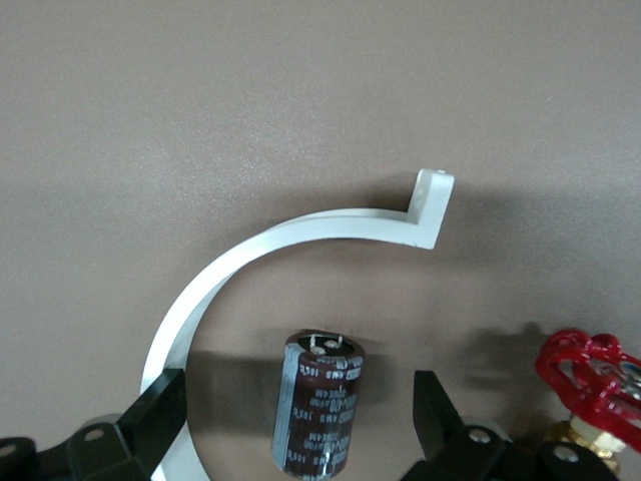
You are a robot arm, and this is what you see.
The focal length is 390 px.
Query: Measure the sideways offset of the curved white plastic strip located at x=415, y=227 from the jaws. Answer in centimeters. Round it. Write numbers in words.
Result: Right by four centimetres.
Query: distance gripper fingertips→the red valve located at x=595, y=378, in centimeters? Round it. Write numbers in words.
Result: Eleven centimetres.
